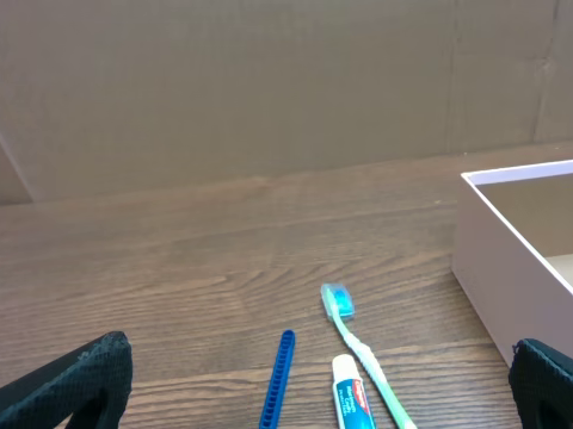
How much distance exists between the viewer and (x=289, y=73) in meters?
0.539

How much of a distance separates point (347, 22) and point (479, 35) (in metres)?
0.186

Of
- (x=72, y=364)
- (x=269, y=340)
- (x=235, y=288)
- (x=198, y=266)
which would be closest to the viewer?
(x=72, y=364)

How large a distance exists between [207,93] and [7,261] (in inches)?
12.72

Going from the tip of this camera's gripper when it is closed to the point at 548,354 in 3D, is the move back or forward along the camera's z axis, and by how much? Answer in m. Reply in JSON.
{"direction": "back", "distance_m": 0.018}

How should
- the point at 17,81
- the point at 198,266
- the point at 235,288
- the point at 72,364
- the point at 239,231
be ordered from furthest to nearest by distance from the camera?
the point at 17,81, the point at 239,231, the point at 198,266, the point at 235,288, the point at 72,364

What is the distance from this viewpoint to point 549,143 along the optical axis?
578mm

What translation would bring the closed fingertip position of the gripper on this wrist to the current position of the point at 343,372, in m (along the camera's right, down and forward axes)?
(0.030, 0.074, 0.166)

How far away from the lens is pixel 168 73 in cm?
54.2

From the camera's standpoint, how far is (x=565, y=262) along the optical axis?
34.0 centimetres

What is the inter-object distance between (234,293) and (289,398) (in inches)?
5.13

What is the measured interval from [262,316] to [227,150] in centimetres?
31.8

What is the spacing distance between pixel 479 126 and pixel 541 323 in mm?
434

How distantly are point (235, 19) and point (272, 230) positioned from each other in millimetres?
277

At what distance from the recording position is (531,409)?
0.081 m

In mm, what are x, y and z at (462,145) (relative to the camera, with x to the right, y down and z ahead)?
(280, -109, 592)

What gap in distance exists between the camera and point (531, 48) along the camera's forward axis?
51.8 centimetres

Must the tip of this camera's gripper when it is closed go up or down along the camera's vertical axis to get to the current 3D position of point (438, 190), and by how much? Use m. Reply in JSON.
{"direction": "up", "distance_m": 0.067}

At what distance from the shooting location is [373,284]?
1.183 feet

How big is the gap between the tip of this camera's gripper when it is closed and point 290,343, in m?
0.220

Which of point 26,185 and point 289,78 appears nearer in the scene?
point 289,78

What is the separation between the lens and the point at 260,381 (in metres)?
0.288

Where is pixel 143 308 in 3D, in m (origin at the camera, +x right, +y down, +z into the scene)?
(-0.135, 0.089, 0.383)

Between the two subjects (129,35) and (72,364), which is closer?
(72,364)

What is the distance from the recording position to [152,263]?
0.447m

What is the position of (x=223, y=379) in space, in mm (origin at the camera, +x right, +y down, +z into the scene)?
(-46, 124, 296)

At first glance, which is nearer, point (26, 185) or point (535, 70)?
point (535, 70)
